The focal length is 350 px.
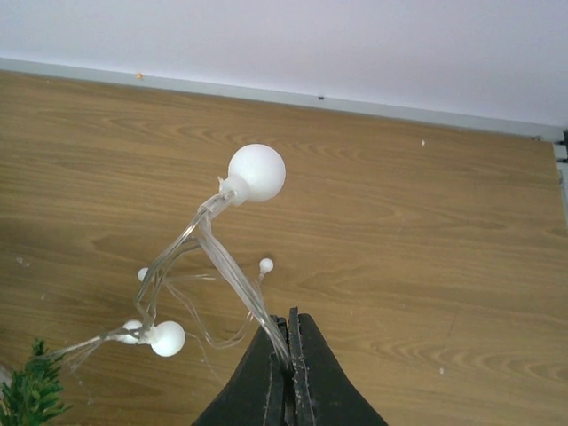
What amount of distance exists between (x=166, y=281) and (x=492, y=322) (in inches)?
14.43

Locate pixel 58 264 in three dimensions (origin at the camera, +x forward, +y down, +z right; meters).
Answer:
(0.394, 0.058, -0.261)

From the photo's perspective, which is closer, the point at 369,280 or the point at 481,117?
the point at 369,280

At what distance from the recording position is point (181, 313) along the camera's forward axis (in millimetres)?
379

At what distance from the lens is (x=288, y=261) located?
40.2 cm

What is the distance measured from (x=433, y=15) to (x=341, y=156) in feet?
0.599

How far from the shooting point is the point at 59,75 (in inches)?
19.59

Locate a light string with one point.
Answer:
(257, 171)

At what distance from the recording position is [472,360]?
368 millimetres

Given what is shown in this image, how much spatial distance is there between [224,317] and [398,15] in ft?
1.227

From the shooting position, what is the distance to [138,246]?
1.327 ft

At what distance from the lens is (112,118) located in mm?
467

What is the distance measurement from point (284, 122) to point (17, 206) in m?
0.349

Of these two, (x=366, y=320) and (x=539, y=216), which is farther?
(x=539, y=216)

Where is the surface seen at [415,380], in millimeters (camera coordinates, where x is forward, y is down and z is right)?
(360, 173, 136)

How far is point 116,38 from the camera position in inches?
17.87

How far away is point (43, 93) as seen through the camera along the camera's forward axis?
47.9cm

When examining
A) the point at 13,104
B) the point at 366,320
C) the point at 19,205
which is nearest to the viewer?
the point at 366,320
